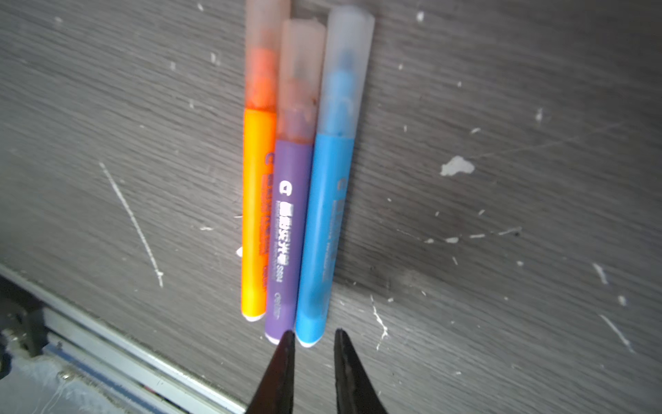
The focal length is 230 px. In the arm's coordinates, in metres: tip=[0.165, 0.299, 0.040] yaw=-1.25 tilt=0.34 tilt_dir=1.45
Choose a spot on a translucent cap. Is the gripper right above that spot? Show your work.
Translucent cap: at (350, 20)
Spot straight below the gripper: (325, 312)
Error right in the image ≈ 0.006 m
Error up in the image ≈ 0.108 m
Image right, in the arm's axes = (cos(yaw), sin(yaw)) = (cos(-1.25), sin(-1.25)) = (0.315, -0.949)
Image up, in the arm's axes = (-sin(yaw), cos(yaw)) = (0.949, 0.315)
Move = error right × image right + error up × image up = 0.006 × (0.315, -0.949) + 0.108 × (0.949, 0.315) = (0.104, 0.028) m
Goal = tip + move = (0.165, 0.299) + (0.104, 0.028) = (0.269, 0.327) m
Distance to move = √(0.104² + 0.028²) = 0.108 m
Lined up (within 0.02 m)? 0.108 ≥ 0.02, so no
